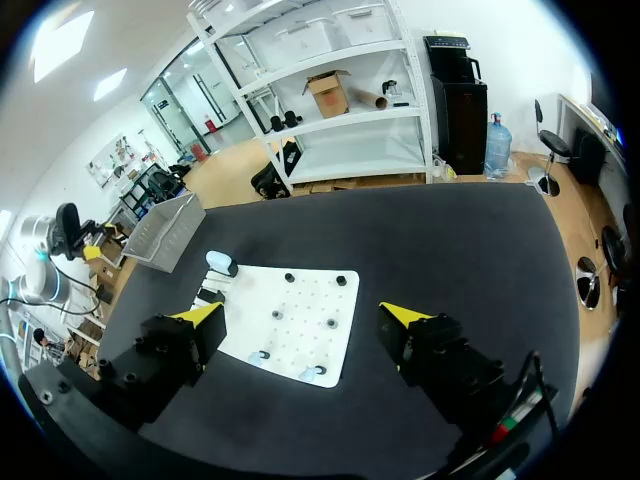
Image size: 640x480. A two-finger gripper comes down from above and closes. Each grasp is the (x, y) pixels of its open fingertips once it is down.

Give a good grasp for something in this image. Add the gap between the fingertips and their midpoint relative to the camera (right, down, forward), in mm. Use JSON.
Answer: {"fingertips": [[320, 357], [320, 382]], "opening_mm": 32, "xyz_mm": [15, 162, 213]}

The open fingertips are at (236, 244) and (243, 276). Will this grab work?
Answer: No

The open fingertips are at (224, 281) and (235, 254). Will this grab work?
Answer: Yes

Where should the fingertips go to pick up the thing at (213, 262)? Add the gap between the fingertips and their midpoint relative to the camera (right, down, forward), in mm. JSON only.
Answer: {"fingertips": [[222, 281], [229, 252]], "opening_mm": 61, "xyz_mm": [-146, 60, 357]}

